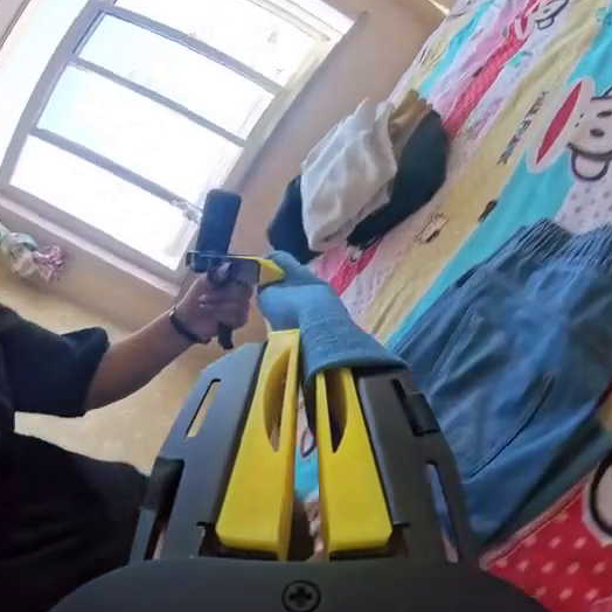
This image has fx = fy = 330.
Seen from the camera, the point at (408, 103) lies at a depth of 63.6 centimeters.
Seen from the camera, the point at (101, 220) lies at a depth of 171.0 centimeters.
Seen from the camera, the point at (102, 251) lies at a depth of 167.9 centimeters.
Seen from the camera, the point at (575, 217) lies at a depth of 28.9 centimeters.
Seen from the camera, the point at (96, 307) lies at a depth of 173.8 centimeters.
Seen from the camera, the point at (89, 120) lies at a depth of 150.5 centimeters.
